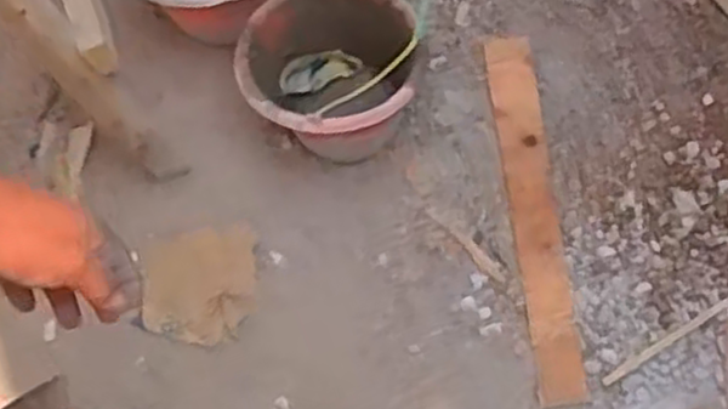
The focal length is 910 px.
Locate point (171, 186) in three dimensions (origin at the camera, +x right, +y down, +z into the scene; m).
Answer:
(-0.331, -0.032, 1.638)

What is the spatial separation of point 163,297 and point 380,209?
37.8cm

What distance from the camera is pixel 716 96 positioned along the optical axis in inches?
63.91

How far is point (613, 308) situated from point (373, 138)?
51.1 cm

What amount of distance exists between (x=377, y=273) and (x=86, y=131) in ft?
1.958

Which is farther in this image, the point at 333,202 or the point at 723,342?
the point at 333,202

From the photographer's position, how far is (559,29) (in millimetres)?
1703

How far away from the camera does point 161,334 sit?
58.85 inches

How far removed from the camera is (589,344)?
1.422 m

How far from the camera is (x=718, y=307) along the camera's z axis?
143.8 centimetres

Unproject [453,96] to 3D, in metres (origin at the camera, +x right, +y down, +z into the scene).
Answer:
(0.161, -0.195, 1.638)

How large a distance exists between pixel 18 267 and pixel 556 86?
1207 millimetres

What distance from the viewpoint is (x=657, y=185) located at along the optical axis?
1551mm

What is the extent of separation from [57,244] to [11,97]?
129.2 cm

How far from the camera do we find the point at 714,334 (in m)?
1.420

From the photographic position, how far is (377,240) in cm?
154.0

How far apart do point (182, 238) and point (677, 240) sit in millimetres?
839

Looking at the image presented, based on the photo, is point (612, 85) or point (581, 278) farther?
point (612, 85)

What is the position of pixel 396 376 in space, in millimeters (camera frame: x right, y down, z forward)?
(51, 267, 1424)

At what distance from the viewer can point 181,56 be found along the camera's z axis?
5.736ft
